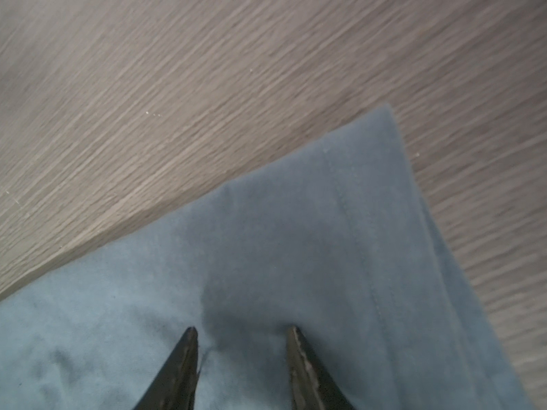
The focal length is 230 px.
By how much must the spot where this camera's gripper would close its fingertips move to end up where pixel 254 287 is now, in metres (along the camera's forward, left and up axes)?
(0.005, -0.005, 0.018)

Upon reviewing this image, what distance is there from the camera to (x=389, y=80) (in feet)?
0.315

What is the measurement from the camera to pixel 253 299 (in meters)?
0.098

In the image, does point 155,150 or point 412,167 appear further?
point 155,150

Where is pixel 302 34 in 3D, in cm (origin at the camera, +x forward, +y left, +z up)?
(10.3, -1.2, 6.9)

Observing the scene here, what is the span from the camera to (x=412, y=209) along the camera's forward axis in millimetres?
92

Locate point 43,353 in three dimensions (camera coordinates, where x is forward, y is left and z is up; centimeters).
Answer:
(11.7, 13.5, -8.2)

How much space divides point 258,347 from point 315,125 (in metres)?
0.092

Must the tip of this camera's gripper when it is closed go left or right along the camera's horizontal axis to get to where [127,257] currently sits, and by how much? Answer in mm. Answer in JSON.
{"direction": "left", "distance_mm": 60}

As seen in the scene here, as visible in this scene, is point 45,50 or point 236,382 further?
point 45,50

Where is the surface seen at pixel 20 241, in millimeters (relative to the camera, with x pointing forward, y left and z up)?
(130, 167, -22)

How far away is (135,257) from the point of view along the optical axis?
10.6cm

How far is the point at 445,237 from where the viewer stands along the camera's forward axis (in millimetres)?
91

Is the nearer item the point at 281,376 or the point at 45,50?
the point at 281,376

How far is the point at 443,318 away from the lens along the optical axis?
0.090 metres

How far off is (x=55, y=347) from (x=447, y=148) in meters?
0.210

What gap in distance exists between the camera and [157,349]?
0.105m

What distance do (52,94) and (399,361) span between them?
0.226m

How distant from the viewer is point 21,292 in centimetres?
11.9

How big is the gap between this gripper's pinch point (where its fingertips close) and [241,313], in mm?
9

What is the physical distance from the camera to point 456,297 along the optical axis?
0.089m

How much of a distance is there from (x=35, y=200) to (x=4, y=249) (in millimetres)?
43

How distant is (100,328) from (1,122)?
15.6cm

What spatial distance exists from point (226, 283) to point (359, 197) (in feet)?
0.213

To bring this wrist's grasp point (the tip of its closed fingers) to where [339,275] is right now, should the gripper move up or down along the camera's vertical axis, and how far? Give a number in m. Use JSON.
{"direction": "up", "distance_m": 0.025}
